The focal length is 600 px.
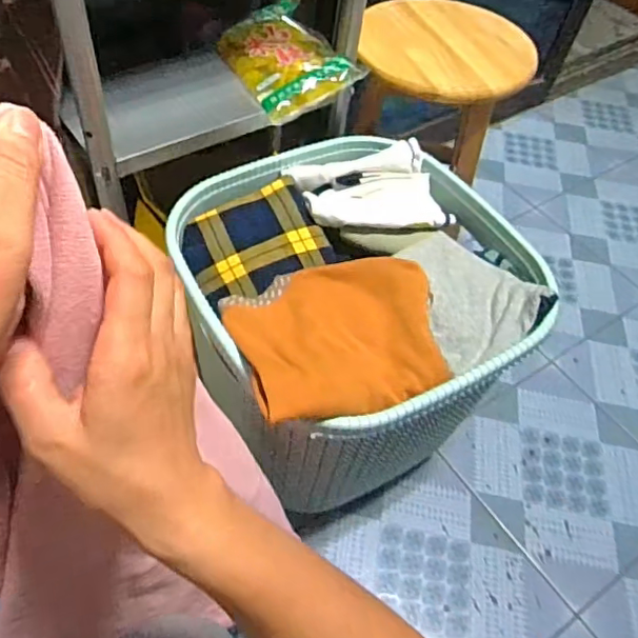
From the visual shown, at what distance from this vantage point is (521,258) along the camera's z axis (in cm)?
76.7

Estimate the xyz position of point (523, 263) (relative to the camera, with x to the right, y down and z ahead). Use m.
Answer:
(0.253, -0.070, 0.765)

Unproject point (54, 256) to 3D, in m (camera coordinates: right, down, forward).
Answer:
(-0.114, -0.027, 0.247)

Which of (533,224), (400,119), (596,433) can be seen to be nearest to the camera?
(596,433)

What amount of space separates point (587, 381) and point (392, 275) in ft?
1.973

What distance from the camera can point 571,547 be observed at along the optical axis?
3.031 feet

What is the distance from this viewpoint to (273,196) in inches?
29.81

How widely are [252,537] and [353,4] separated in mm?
668

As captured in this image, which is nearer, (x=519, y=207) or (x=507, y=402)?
(x=507, y=402)

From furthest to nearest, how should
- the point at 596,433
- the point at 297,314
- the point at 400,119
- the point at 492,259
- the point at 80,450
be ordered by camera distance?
the point at 400,119
the point at 596,433
the point at 492,259
the point at 297,314
the point at 80,450

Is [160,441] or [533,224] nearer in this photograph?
[160,441]

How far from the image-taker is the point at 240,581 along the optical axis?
0.960 feet

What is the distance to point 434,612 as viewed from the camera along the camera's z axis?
0.851m

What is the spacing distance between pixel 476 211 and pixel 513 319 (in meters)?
0.190

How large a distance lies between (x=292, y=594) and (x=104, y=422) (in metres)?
0.134

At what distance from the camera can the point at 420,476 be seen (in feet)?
3.133

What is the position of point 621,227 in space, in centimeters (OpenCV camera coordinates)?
(65.0, -19.9, 134.2)

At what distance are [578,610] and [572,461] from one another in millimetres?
223

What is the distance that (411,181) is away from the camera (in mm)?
840

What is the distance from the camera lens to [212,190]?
2.479 ft

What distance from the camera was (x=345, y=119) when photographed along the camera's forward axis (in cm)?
86.8

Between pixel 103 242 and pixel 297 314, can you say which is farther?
pixel 297 314

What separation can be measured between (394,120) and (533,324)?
97.4 centimetres
